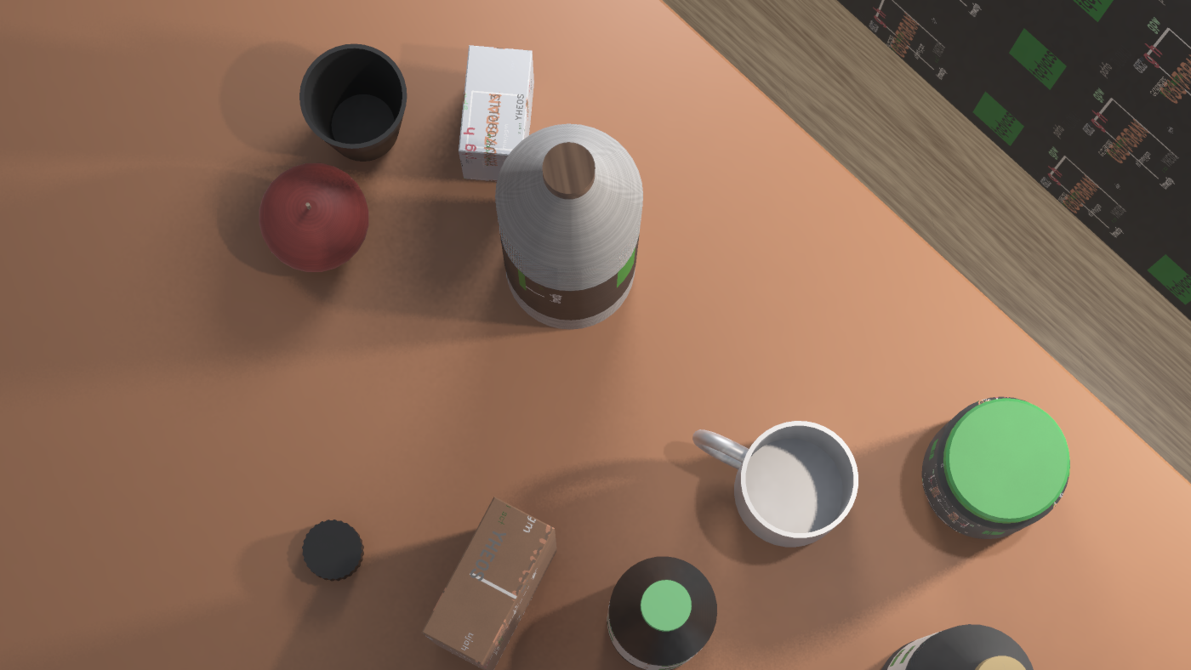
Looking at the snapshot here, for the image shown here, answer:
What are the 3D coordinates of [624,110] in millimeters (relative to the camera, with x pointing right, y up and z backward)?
(20, 153, -1877)

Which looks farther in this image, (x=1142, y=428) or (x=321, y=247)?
(x=1142, y=428)

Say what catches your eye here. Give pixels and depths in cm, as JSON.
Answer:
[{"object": "jar", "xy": [996, 468], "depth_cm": 173.7}, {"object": "bottle", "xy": [569, 224], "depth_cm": 159.0}]

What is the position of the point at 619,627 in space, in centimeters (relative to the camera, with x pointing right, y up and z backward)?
(1.5, -17.9, -168.2)

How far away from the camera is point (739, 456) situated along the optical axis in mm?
1773

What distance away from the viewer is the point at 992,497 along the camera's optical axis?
173.4cm

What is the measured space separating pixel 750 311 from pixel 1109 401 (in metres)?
0.995

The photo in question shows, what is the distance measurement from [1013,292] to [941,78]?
0.749 ft

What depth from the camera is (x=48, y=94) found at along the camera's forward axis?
1.876m

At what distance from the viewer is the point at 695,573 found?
1689 mm

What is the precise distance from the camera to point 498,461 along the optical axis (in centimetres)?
184.0

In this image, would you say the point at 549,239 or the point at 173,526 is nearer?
the point at 549,239

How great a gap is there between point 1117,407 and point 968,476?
1.061 m

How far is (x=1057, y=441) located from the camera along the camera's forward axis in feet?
5.709

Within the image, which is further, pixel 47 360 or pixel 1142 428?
pixel 1142 428

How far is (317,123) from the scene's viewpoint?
1815mm

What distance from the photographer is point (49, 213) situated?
6.113 ft

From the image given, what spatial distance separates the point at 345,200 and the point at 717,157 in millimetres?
258
